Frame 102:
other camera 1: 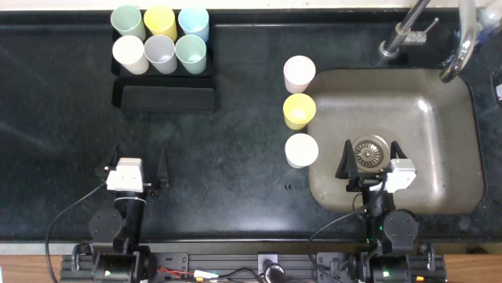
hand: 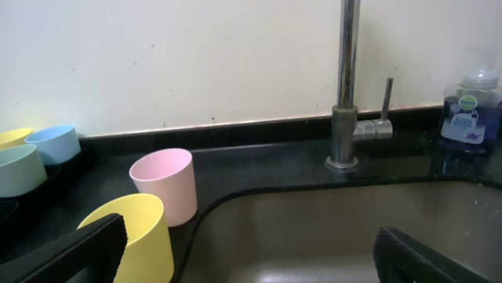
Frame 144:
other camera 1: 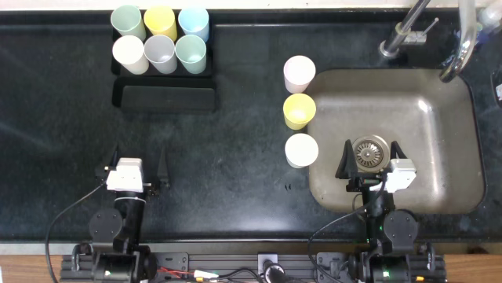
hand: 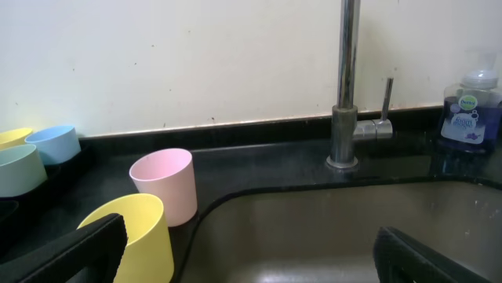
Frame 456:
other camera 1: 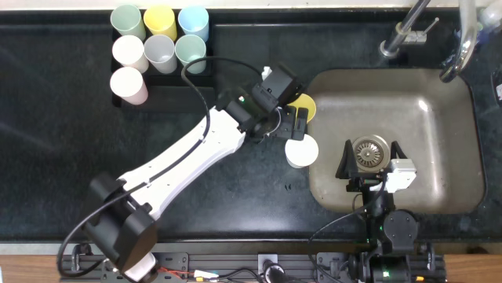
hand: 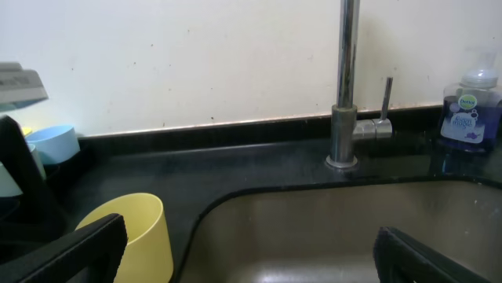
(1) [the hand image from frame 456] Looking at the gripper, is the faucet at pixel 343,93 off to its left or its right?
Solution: Relative to the gripper, the faucet at pixel 343,93 is on the right.
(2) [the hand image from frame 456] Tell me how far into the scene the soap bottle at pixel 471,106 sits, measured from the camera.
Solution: Measured from the camera, the soap bottle at pixel 471,106 is 38.3 cm away.
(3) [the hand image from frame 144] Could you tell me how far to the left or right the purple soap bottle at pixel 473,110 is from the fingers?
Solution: The left/right displacement of the purple soap bottle at pixel 473,110 relative to the tool tip is 32.9 cm right.
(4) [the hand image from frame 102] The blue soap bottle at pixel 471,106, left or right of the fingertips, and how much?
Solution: The sideways correction needed to align the end effector with the blue soap bottle at pixel 471,106 is 32.6 cm right.
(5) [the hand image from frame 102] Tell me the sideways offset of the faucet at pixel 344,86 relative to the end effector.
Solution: The side offset from the fingertips to the faucet at pixel 344,86 works out to 12.8 cm right.
